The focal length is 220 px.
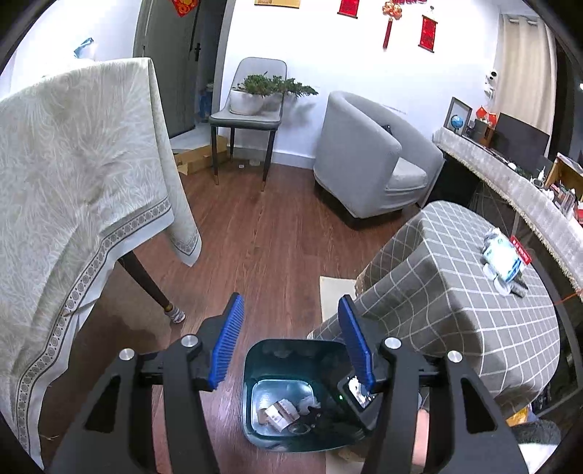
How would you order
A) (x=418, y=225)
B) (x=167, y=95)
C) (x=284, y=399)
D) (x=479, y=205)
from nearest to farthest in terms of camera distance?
(x=418, y=225) → (x=284, y=399) → (x=479, y=205) → (x=167, y=95)

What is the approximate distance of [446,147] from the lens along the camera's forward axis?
131.0 centimetres

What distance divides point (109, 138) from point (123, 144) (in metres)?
0.027

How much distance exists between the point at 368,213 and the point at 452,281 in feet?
2.938

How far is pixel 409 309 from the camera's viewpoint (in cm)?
31.5

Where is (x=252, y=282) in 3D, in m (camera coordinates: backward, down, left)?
(-0.839, 0.154, 0.142)

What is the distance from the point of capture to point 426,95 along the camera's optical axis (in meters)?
1.225

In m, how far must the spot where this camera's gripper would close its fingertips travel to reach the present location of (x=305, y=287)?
0.750

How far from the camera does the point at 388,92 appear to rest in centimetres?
127.4

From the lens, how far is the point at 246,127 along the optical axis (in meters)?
1.101

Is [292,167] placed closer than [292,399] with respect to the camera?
No

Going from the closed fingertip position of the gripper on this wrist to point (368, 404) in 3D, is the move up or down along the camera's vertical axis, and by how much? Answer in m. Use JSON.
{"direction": "down", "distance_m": 0.158}

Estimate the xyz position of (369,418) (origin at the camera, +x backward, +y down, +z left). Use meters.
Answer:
(-0.188, 0.205, -0.093)

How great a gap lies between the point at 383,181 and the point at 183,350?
41.56 inches

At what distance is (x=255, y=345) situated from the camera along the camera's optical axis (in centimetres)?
38.1

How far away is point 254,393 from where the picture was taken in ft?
1.734

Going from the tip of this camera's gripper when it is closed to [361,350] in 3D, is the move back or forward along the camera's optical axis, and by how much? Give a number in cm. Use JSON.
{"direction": "back", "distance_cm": 5.0}

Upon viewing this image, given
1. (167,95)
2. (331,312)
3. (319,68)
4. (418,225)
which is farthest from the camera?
(167,95)

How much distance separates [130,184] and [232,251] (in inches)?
27.48

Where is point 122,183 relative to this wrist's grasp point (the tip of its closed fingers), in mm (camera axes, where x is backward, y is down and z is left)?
(-112, -116, 234)

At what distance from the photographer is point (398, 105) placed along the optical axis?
4.363 ft

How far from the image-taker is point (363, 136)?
930 mm

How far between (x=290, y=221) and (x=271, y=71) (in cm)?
104.6

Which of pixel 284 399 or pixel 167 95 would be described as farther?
pixel 167 95

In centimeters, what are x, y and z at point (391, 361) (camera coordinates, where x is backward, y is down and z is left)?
(-7.1, 4.7, -4.0)

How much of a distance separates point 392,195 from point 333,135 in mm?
450

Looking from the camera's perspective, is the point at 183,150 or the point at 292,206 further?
the point at 183,150
